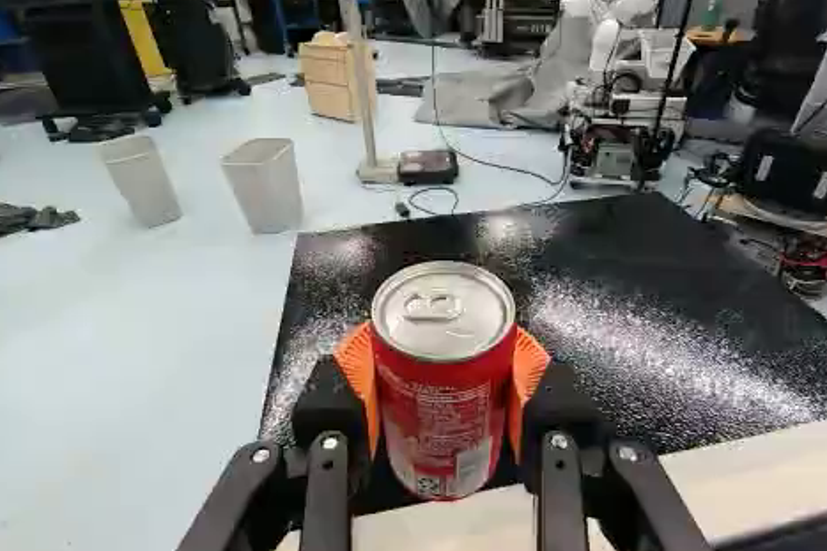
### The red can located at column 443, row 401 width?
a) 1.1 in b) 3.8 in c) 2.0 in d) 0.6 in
c

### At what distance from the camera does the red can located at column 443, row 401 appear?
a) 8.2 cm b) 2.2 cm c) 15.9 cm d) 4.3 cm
c

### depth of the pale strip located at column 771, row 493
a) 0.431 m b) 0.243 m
b

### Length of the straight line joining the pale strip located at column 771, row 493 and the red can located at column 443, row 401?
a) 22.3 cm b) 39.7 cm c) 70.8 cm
a

